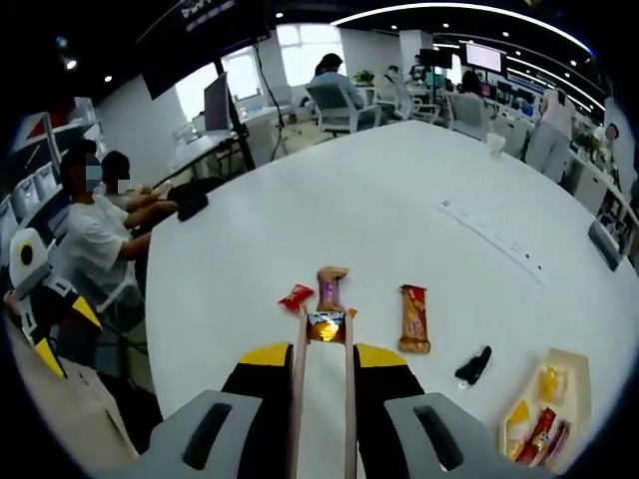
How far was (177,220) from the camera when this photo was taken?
1.591ft

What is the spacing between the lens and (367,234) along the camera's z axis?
0.333 meters

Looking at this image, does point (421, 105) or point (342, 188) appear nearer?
point (342, 188)

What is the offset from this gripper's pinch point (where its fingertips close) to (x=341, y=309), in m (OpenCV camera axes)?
(0.011, 0.017, 0.107)

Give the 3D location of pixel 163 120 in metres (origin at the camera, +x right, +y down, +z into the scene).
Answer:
(-3.006, -2.400, 2.588)

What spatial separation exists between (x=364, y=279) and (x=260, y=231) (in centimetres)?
21.5

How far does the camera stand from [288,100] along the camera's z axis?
340.9 cm

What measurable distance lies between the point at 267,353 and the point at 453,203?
0.419m

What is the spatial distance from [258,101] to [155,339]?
4.610 metres

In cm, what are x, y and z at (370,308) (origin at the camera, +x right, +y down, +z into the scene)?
(5.8, 7.5, 24.4)

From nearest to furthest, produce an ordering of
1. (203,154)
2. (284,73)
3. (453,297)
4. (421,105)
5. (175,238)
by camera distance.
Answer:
(453,297), (175,238), (203,154), (421,105), (284,73)

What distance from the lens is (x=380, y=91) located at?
251.6 cm

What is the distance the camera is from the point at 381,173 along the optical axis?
46.9 centimetres

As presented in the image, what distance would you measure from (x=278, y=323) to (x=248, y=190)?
0.385 meters

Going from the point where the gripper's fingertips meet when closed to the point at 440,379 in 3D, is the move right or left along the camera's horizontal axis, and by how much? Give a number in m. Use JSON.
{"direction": "right", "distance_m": 0.115}

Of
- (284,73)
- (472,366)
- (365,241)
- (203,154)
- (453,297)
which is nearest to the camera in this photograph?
(472,366)

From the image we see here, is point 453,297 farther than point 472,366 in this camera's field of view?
Yes

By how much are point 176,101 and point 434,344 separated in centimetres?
471.1

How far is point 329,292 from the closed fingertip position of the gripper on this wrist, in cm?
11.4

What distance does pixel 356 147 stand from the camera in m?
0.609

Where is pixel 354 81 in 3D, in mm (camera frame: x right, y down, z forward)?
(592, -3041, 2968)

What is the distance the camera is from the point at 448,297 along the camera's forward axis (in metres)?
0.233

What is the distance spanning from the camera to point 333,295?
0.791ft

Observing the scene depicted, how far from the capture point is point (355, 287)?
26.8 cm

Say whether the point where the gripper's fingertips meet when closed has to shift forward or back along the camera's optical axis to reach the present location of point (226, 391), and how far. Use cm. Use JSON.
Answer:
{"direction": "back", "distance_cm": 7.2}

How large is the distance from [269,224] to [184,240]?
0.708ft

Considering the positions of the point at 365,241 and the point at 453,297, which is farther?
the point at 365,241
